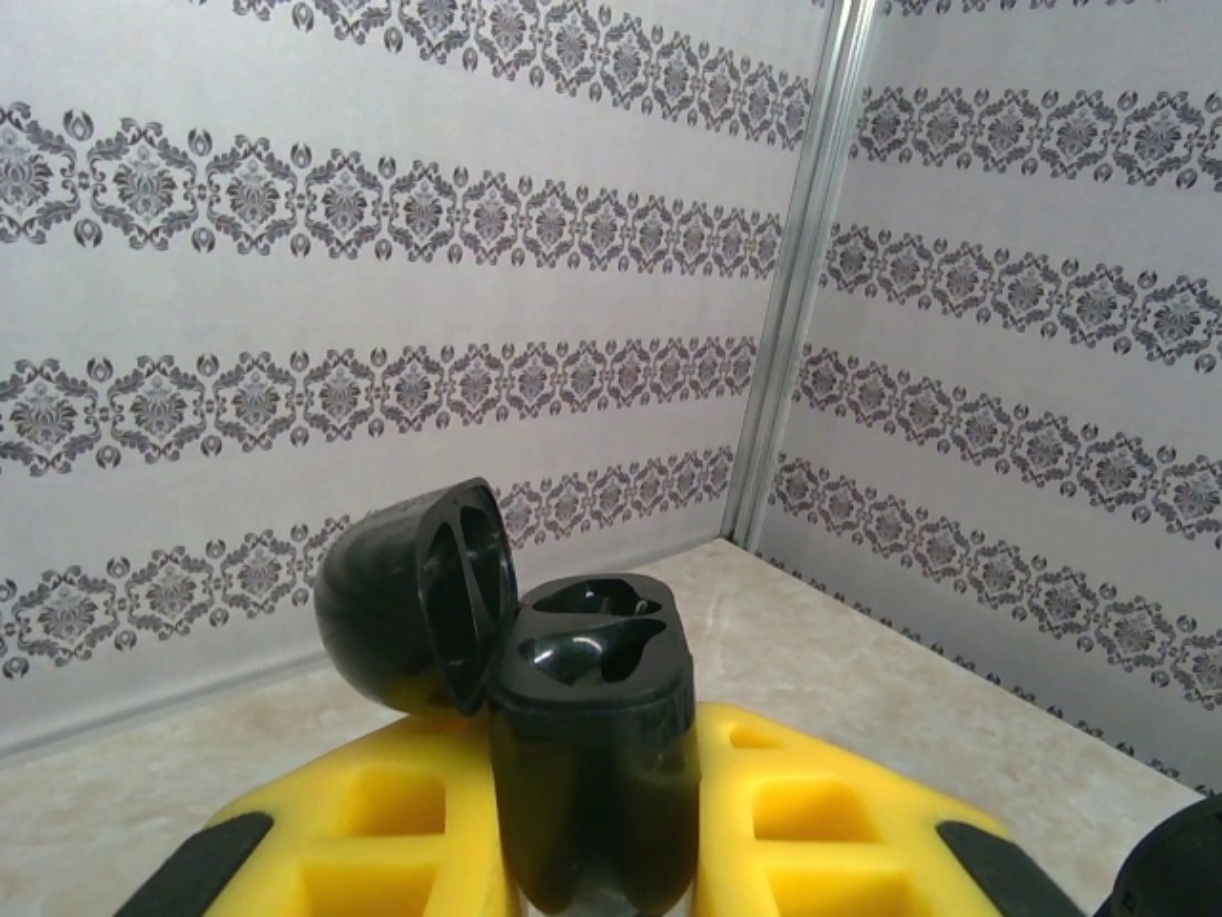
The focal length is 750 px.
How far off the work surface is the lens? Roughly 371 mm
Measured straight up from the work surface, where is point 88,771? Roughly 0 mm
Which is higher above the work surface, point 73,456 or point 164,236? Point 164,236
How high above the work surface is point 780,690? Roughly 0 mm
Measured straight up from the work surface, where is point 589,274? Roughly 298 mm
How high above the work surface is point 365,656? Roughly 329 mm
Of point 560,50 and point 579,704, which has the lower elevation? Point 579,704
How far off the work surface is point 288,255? Roughly 302 mm
